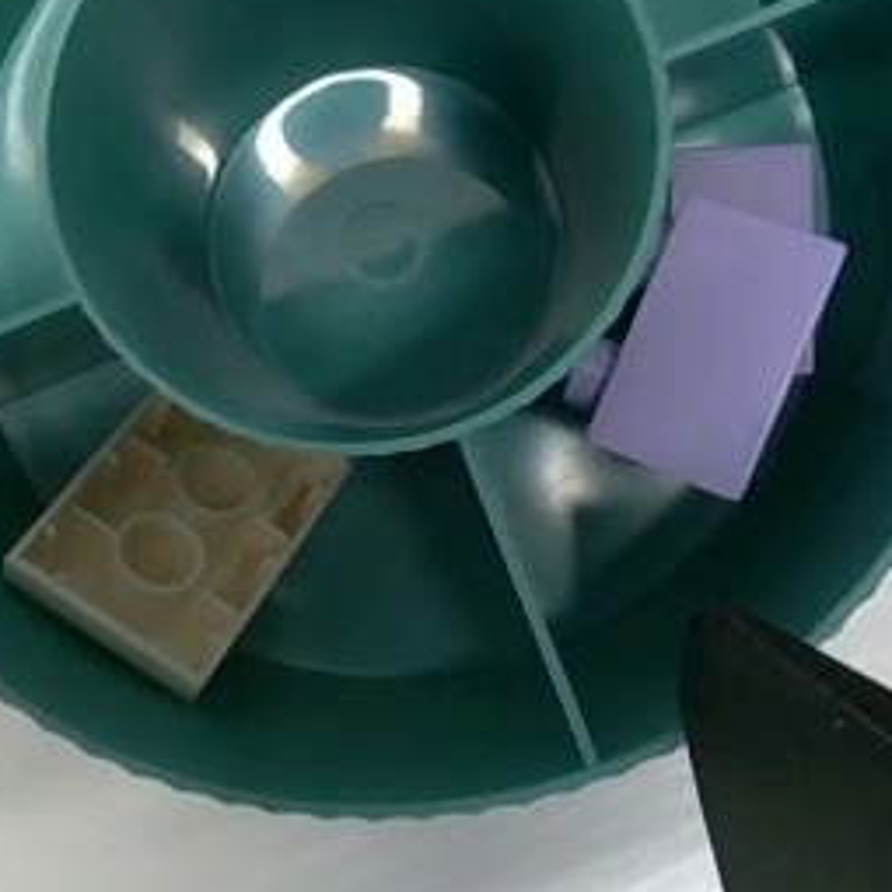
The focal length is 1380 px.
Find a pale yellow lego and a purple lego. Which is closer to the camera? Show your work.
Pale yellow lego: pixel (180, 526), depth ≈ 19.4 cm
Purple lego: pixel (722, 327), depth ≈ 17.1 cm
Comparison: 17.1 < 19.4
Closer: purple lego
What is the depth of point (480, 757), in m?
0.170
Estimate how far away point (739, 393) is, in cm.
17.1
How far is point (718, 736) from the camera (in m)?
0.136
